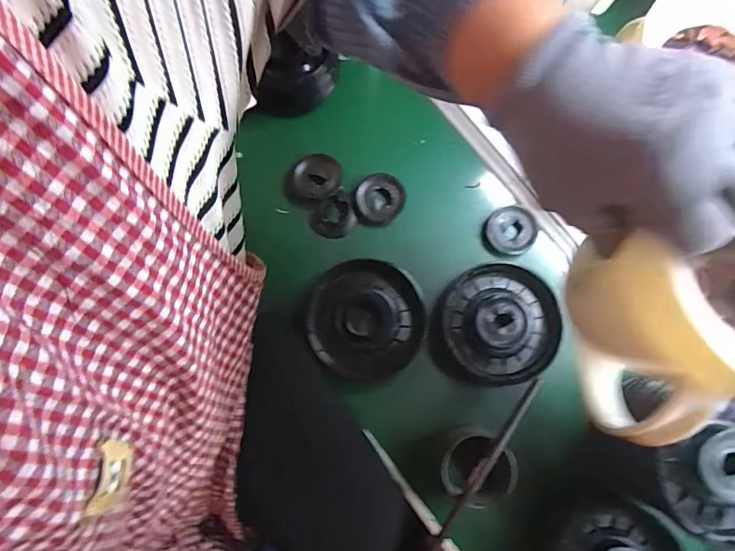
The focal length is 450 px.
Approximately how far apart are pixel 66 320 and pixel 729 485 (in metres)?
0.52

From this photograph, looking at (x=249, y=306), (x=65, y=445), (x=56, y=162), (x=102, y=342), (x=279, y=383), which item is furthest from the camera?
(x=279, y=383)

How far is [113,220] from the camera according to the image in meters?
0.21

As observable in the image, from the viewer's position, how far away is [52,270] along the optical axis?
0.21 meters

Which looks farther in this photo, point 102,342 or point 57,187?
point 102,342

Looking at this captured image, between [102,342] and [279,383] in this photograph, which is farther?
[279,383]

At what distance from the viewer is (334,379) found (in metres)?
0.53

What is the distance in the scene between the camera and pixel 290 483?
48.6 cm

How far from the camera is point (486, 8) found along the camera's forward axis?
0.21m

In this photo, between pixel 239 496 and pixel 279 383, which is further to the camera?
pixel 279 383

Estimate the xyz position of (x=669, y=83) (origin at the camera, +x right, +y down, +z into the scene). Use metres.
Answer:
(0.128, -0.081, 0.189)

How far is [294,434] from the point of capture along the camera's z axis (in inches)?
20.00

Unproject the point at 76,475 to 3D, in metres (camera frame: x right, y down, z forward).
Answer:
(-0.146, 0.101, 0.225)

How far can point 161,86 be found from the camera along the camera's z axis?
0.22 m

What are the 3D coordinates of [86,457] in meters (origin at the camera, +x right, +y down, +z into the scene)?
(-0.145, 0.094, 0.230)

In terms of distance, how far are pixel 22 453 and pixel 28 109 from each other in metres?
0.14

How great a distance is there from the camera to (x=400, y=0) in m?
0.23

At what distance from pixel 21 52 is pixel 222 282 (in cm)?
17.2

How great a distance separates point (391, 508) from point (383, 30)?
45.9cm

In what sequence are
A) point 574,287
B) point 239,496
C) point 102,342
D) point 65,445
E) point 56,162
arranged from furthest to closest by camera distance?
point 239,496
point 574,287
point 102,342
point 65,445
point 56,162

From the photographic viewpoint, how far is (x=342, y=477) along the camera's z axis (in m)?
0.50

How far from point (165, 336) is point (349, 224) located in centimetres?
32.3

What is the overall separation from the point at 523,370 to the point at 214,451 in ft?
1.15
